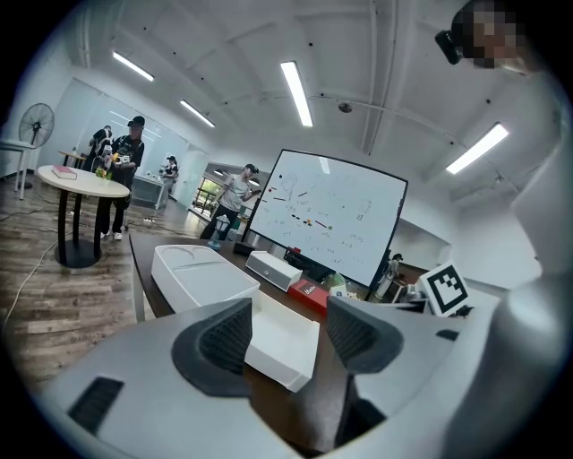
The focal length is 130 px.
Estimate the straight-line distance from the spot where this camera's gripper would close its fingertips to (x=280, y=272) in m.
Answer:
0.48

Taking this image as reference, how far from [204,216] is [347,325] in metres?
5.37

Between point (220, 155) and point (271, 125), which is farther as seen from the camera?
point (220, 155)

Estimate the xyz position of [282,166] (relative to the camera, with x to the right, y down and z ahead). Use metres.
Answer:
(-0.054, -0.625, 1.253)

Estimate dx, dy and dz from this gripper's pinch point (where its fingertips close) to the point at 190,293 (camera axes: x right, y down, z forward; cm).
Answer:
(-19.4, 6.8, 10.1)

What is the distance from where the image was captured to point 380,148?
2469 mm

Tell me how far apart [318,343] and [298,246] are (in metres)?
0.81

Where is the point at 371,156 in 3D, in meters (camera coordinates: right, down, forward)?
(1.997, -1.768, 2.715)

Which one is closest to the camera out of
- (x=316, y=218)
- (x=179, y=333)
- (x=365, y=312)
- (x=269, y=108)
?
(x=179, y=333)

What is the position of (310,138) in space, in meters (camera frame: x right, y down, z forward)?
(0.594, -2.446, 3.189)

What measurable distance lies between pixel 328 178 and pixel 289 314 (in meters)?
1.05

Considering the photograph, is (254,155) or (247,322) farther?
(254,155)

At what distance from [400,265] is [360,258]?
375.2 cm

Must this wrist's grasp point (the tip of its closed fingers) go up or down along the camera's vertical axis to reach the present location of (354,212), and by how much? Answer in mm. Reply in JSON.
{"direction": "up", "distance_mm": 183}

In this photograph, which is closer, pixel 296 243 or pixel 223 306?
pixel 223 306

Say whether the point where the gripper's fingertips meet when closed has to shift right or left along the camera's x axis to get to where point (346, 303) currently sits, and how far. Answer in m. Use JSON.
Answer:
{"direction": "right", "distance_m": 0.031}

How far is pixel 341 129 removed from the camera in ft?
8.55

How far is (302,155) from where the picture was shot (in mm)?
1186

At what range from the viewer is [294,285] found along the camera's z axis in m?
0.57

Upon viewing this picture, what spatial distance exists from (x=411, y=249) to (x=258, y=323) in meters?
4.48

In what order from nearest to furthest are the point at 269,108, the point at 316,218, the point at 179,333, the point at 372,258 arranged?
the point at 179,333 < the point at 372,258 < the point at 316,218 < the point at 269,108

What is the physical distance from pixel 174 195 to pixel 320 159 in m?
5.61

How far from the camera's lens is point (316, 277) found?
1197 millimetres

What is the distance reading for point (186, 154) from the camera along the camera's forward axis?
3848 mm

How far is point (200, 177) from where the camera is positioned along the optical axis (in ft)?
13.96

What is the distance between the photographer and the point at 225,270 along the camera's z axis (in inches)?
14.29

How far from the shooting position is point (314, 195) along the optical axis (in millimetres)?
1102
